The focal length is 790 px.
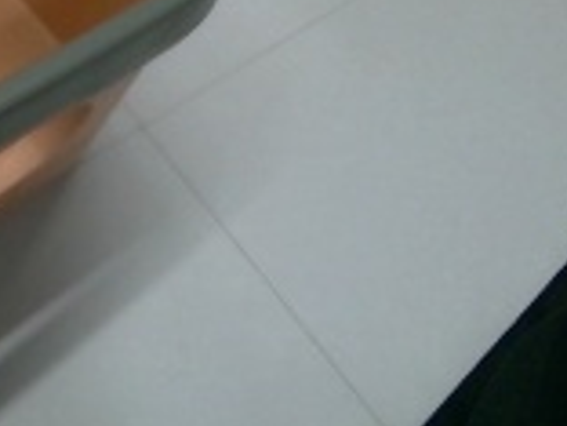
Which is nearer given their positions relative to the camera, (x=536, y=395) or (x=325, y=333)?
(x=325, y=333)

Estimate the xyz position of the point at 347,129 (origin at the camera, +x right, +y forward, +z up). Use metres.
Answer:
(0.019, 0.251, 0.026)

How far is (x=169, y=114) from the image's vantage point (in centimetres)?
22.4

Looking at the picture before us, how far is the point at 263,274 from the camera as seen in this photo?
21.7 centimetres

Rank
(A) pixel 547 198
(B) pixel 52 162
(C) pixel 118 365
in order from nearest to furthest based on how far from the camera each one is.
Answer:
(B) pixel 52 162 < (C) pixel 118 365 < (A) pixel 547 198

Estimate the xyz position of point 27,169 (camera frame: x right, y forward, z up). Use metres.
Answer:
(-0.049, 0.145, 0.008)

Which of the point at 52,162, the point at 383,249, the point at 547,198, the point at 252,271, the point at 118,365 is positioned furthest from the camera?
the point at 547,198

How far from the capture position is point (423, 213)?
0.825 feet

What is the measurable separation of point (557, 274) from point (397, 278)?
0.059m

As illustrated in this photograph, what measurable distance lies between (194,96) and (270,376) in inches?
3.23

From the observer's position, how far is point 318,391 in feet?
0.691

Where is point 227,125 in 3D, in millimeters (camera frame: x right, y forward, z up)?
(-17, 232, 26)

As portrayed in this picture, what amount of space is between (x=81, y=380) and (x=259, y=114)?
9.7 centimetres

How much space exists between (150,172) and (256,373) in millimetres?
59

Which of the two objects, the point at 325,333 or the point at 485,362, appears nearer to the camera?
the point at 325,333

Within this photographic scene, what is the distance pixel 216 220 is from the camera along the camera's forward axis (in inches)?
8.56

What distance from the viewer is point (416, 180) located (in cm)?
25.6

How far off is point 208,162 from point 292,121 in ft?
0.109

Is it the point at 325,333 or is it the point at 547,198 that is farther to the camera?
the point at 547,198

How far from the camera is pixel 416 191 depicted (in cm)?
25.4

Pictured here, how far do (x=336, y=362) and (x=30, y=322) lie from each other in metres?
0.081

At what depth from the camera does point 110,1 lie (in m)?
0.190

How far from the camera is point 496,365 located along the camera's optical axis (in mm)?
240
